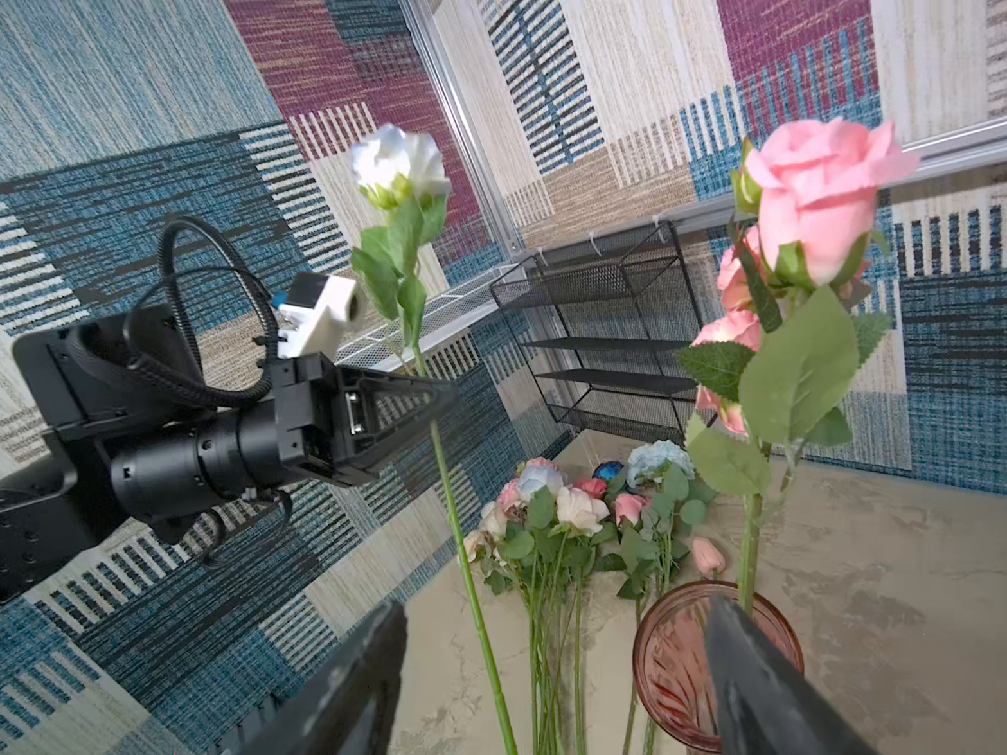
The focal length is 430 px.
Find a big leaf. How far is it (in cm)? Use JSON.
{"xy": [801, 371], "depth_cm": 20.4}
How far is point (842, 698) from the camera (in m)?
0.403
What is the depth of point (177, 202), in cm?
58.4
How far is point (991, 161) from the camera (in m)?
0.369
